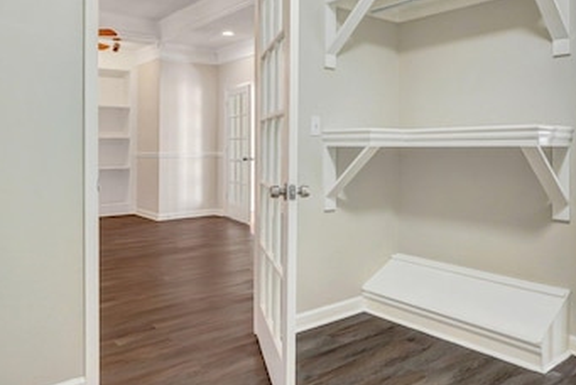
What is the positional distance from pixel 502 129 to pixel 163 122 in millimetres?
5764

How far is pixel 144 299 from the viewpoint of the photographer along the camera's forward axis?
3553 mm

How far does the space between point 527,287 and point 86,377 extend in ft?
7.21

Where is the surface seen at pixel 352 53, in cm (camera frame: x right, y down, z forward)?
(41, -90, 300)

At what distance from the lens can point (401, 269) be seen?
3.24 meters

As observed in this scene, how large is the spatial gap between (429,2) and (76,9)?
1.92 meters

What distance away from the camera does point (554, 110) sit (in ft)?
8.00

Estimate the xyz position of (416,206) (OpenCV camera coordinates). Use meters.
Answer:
(0.86, 0.08, 3.22)

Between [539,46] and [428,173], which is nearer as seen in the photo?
[539,46]

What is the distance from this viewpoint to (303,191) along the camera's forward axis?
6.37ft

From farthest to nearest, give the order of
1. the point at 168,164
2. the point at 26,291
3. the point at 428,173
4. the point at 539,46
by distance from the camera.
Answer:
the point at 168,164, the point at 428,173, the point at 539,46, the point at 26,291

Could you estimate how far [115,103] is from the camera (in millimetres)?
7940

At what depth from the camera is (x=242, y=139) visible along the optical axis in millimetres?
7272

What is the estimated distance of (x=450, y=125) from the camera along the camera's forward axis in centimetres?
294

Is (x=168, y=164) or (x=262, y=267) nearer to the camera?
(x=262, y=267)

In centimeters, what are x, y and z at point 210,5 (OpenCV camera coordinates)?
(-89, -217, 548)

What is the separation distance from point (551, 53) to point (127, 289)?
10.7 feet

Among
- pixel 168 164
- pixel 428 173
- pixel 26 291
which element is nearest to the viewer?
pixel 26 291

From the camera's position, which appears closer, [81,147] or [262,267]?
[81,147]

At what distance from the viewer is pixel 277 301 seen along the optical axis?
225 centimetres

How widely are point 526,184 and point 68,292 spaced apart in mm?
2315

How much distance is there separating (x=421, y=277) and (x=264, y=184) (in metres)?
1.27

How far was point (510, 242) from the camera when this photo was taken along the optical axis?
271cm
